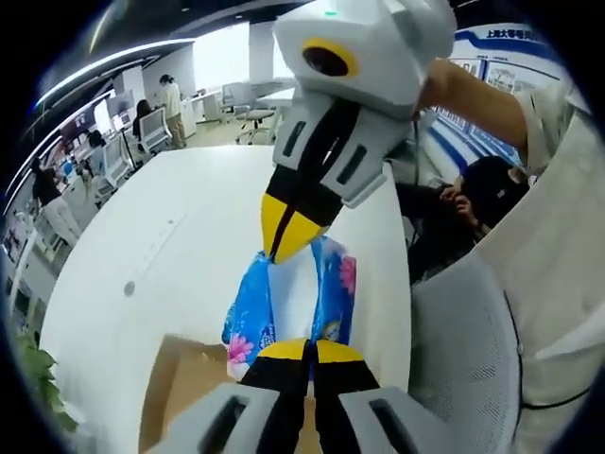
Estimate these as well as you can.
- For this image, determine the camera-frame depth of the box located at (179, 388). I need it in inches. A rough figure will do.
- Around 8 inches
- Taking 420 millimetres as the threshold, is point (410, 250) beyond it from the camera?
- Yes
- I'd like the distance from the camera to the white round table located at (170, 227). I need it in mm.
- Around 430 millimetres
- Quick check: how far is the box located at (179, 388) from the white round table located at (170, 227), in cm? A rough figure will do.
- Around 40 centimetres
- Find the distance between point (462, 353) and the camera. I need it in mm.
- Around 210 millimetres
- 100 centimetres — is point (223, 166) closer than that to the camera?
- Yes
